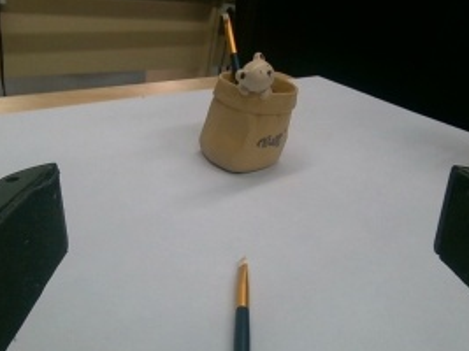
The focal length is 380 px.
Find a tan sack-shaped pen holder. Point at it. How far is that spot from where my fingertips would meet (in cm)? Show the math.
Where the fingertips would meet: at (244, 180), depth ≈ 11.2 cm
Tan sack-shaped pen holder: at (248, 118), depth ≈ 32.8 cm
Forward = object depth − fingertip depth = 32.8 − 11.2 = 21.6 cm
Right of the fingertips ≈ 2.3 cm
Down from the fingertips ≈ -5.0 cm
Straight-line distance = √(forward² + right² + down²) = √(21.6² + 2.3² + (-5.0)²) = 22.3 cm
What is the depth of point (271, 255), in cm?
26.1
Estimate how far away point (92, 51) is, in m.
1.654
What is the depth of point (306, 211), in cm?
31.6
